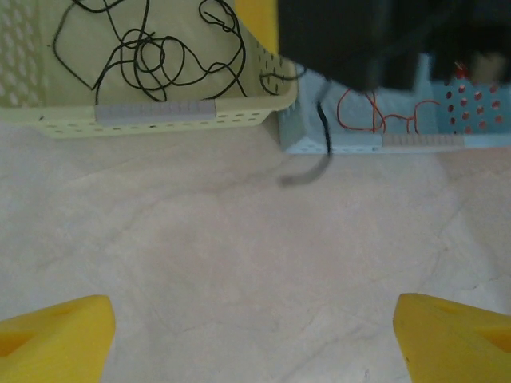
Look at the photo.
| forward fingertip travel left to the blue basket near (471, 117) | 10in |
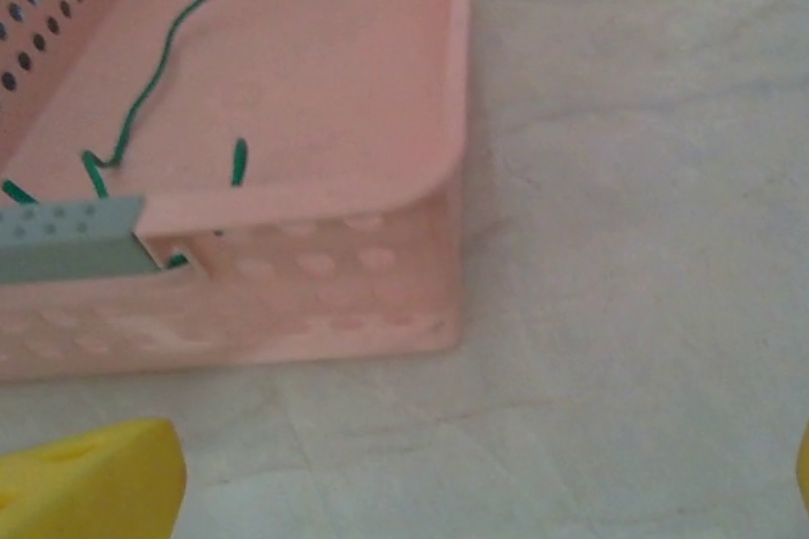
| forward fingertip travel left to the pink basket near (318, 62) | 9in |
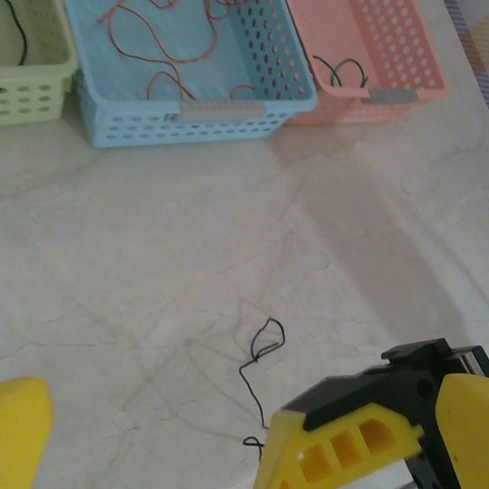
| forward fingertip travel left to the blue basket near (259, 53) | 16in |
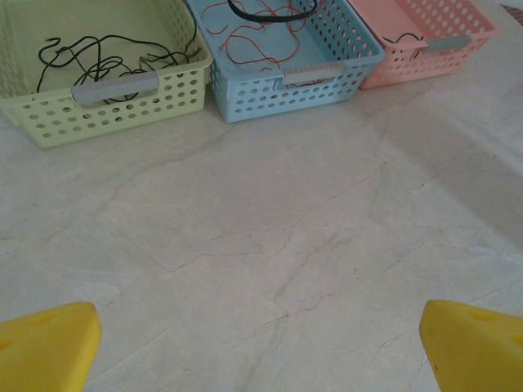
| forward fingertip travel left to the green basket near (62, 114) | 10in |
